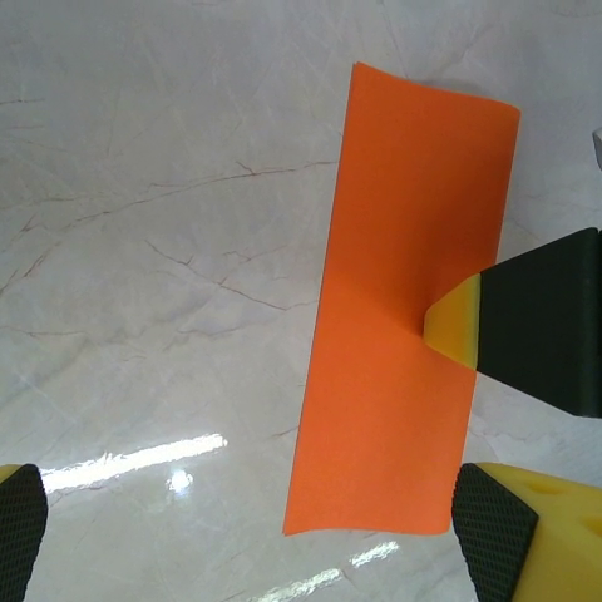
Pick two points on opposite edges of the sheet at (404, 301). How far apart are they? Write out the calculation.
Actual size ≈ 20.4 cm
Edge pixels: (370, 529), (436, 89)
Size in the image = √((436 − 370)² + (529 − 89)²) = 445 px
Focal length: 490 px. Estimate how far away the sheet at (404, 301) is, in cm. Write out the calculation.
Distance from the camera = focal length × actual size ÷ size in the image = 490 × 20.4 ÷ 445 = 22.5 cm
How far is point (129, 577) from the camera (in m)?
0.16
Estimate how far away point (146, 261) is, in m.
0.15
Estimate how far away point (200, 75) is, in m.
0.15
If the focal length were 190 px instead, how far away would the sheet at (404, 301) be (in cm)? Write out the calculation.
Distance from the camera = focal length × actual size ÷ size in the image = 190 × 20.4 ÷ 445 = 8.7 cm
